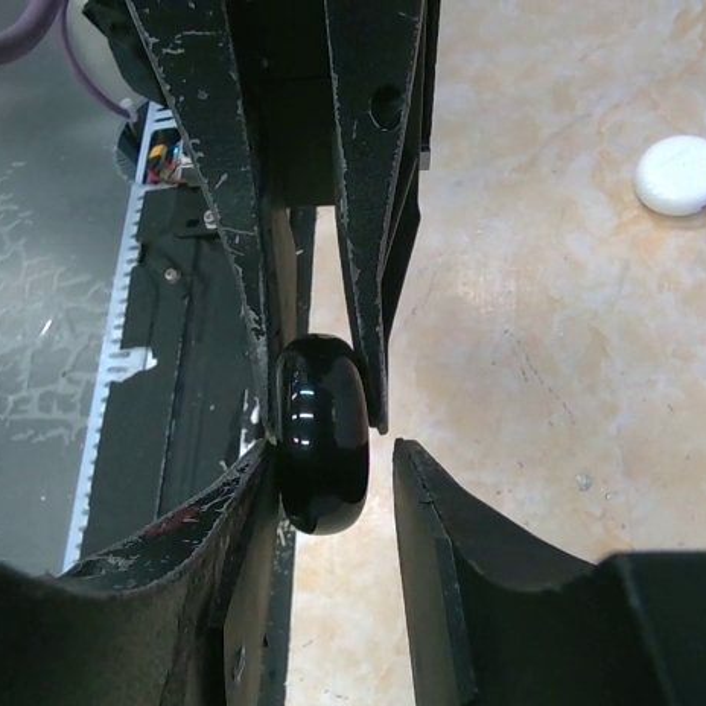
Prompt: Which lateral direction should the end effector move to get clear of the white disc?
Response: left

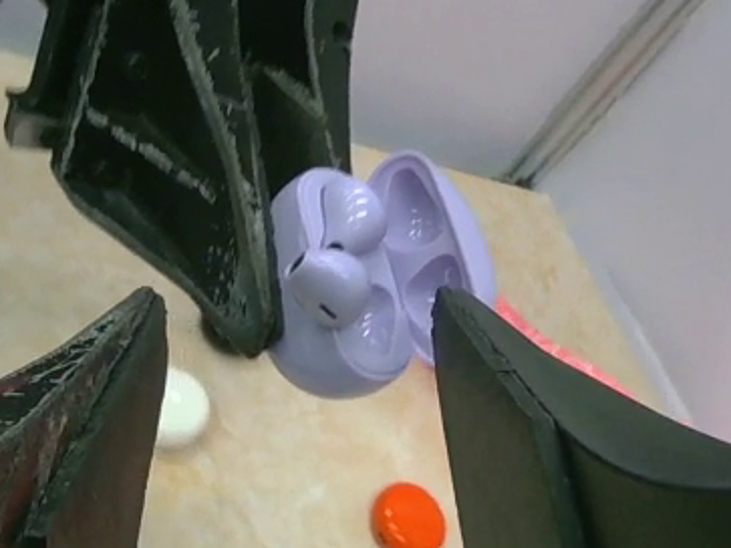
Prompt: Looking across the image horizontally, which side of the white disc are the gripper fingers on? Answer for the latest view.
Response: right

